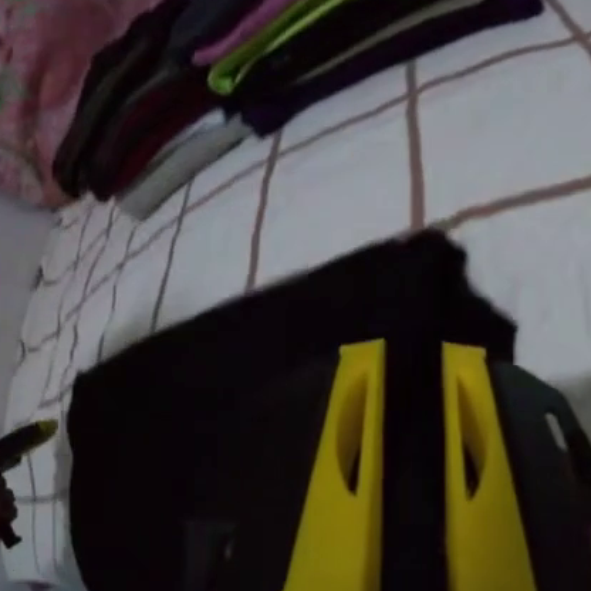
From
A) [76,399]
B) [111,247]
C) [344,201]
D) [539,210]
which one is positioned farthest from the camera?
[111,247]

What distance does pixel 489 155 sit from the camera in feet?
0.807

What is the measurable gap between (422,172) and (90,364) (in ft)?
1.733

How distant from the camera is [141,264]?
1.860 ft

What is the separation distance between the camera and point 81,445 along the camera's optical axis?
47.3 cm

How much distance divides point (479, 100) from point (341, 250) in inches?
6.35

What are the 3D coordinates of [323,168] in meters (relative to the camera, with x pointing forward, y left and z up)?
(0.364, -0.020, 0.116)

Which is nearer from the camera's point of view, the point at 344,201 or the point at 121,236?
the point at 344,201

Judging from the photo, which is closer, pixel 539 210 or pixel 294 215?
pixel 539 210

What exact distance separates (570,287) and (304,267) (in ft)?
0.646

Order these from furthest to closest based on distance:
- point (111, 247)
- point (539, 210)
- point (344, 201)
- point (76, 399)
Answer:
point (111, 247) > point (76, 399) > point (344, 201) > point (539, 210)

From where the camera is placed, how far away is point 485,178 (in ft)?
0.786

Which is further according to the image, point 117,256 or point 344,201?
point 117,256

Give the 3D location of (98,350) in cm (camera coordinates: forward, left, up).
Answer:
(56.9, 29.3, -6.4)

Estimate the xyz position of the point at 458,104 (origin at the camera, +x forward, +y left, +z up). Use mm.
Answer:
(291, -117, 160)

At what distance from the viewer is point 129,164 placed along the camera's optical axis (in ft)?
1.759

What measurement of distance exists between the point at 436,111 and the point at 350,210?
11.0cm

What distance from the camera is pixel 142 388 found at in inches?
15.63

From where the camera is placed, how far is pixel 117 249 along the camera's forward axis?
68.0cm

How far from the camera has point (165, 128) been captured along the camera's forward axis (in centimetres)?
49.3

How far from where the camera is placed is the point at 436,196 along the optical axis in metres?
0.259

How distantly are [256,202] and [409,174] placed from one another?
17.7 centimetres

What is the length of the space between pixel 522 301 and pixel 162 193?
1.764 ft
